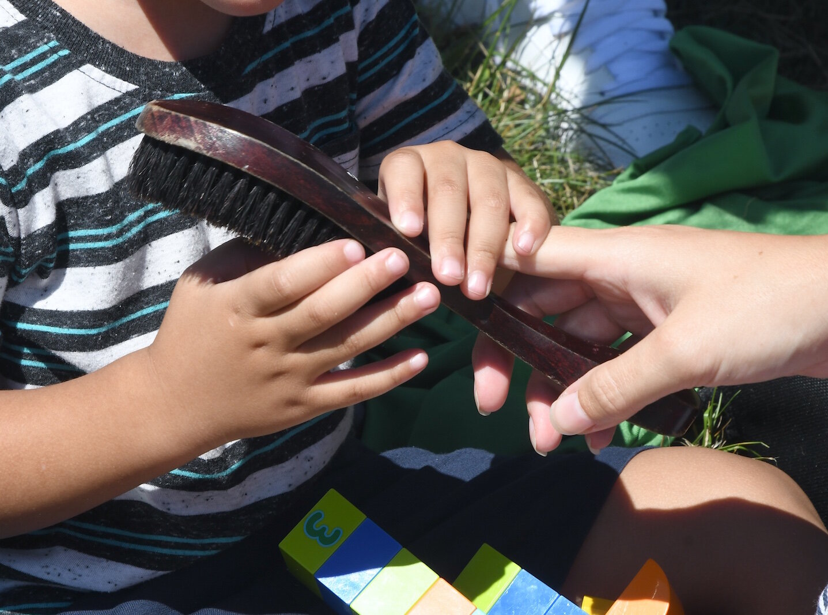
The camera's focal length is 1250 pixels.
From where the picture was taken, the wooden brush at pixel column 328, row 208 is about 43.4 centimeters away.
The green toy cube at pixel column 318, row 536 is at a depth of 50.9 centimeters.
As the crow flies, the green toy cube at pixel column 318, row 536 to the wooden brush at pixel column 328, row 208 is 14.8 centimeters.
